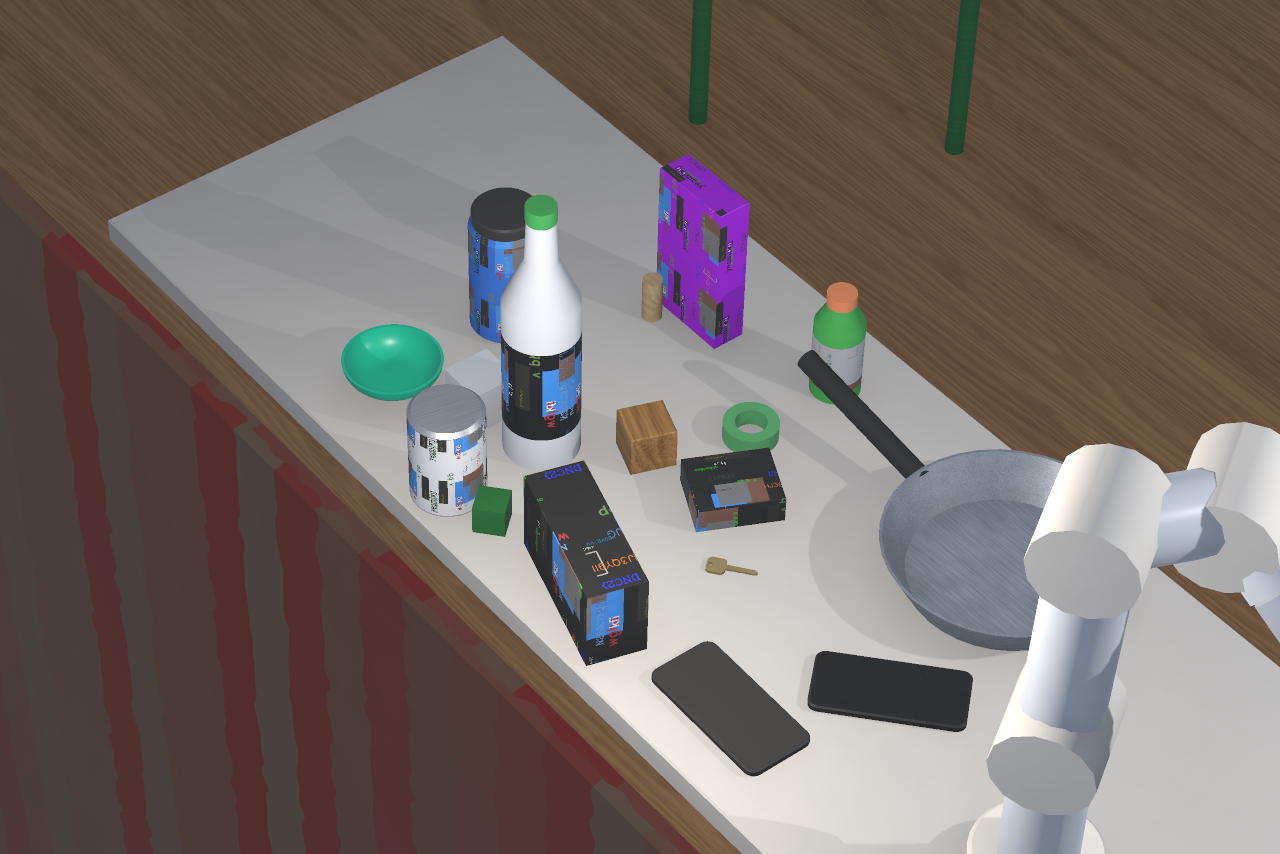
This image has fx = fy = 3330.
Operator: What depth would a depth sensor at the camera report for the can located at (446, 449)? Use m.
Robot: Roughly 3.08 metres.
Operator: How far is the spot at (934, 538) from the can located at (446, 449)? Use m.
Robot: Around 0.47 metres, point to point.
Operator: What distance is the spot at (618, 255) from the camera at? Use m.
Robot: Roughly 3.41 metres from the viewpoint.
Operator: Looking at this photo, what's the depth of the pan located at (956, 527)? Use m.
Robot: The camera is 3.14 metres from the pan located at (956, 527).
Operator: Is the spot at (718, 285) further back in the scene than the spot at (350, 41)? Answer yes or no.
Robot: No.
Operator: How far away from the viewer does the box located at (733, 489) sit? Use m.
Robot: That's 3.14 metres.
